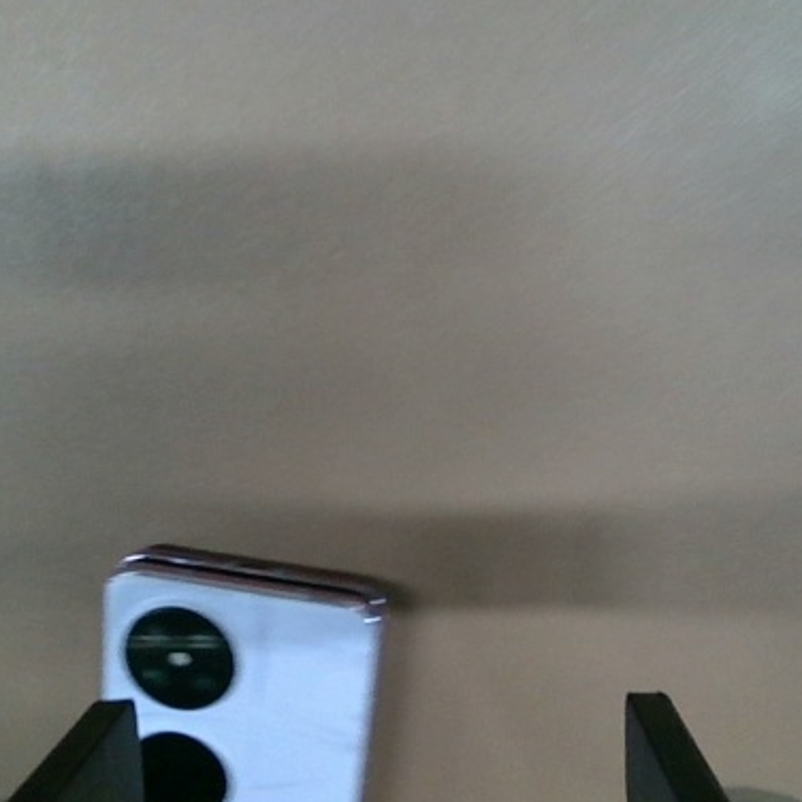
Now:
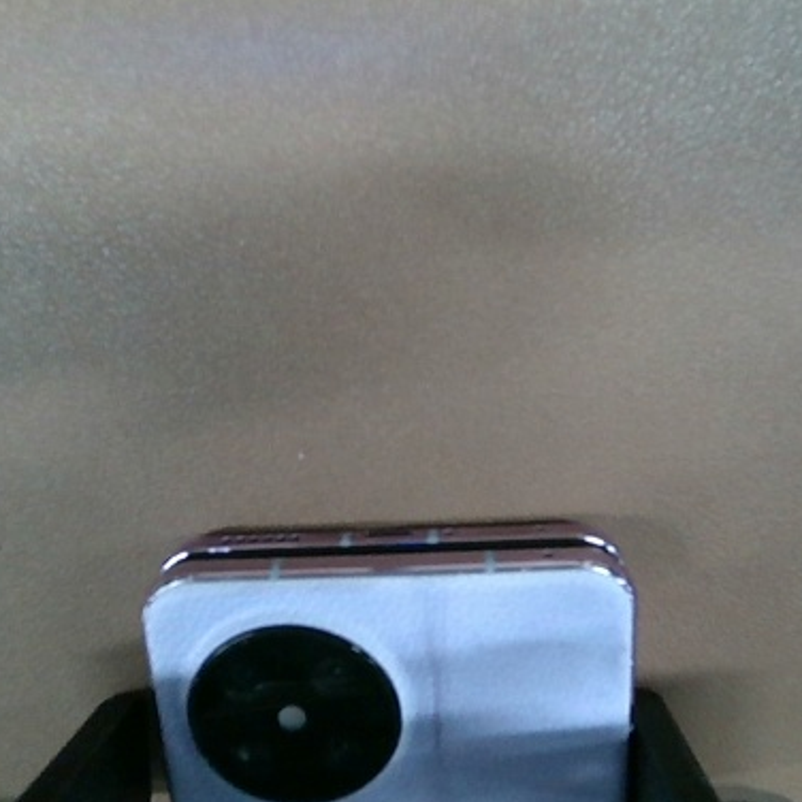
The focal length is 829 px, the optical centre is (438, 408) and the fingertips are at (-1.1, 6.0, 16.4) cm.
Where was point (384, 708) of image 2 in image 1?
[230, 663]
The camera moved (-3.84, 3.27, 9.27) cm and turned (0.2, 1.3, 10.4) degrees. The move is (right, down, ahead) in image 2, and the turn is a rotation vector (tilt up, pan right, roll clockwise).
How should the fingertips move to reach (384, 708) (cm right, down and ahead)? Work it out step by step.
In image 1: (230, 663)
Lens distortion: small
Corrected for the turn = (230, 663) rotated by (-0.2, -1.3, -10.4) degrees = (260, 703)
Shift in x = 260 - 384 = -124 px
Pixels from centre = 260 - 438 = -178 px
Depth = (focal length × move right - pixels from centre × move ahead) / shift = (829 × (-3.84) - (-178) × 9.27) / (-124) = (-3183.36 - (-1650.06)) / (-124) = -1533.3 / (-124) = 12.4 cm
Right of the camera = (x - centre x) × depth / focal length = (384 - 438) × 12.4 / 829 = -0.8 cm
Down from the camera = (y - centre y) × depth / focal length = (708 - 408) × 12.4 / 829 = 4.5 cm
From the fingertips = (right, down, depth) - fingertips = (-0.8, 4.5, 12.4) - (-1.1, 6.0, 16.4) = (0.3, -1.5, -4.0) cm
Is that point where the fingertips would close? no
